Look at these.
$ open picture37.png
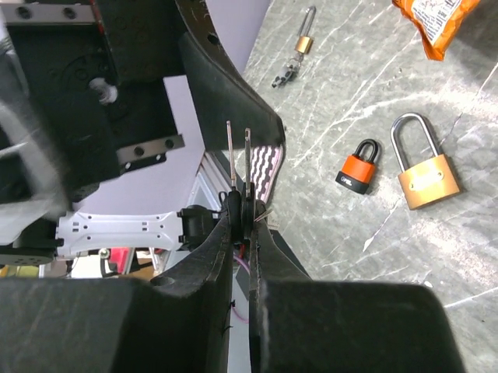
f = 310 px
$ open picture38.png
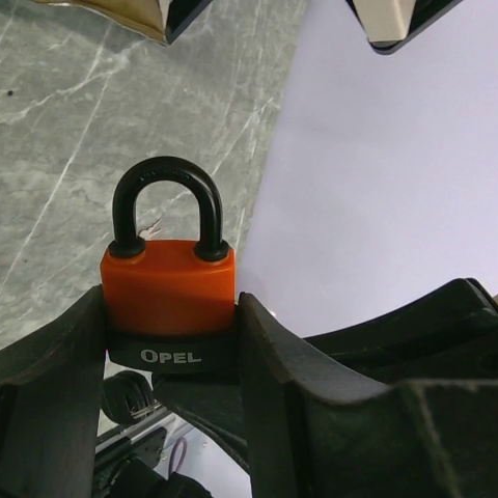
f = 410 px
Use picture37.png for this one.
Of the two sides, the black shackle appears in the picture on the right.
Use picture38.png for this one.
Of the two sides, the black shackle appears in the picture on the left.
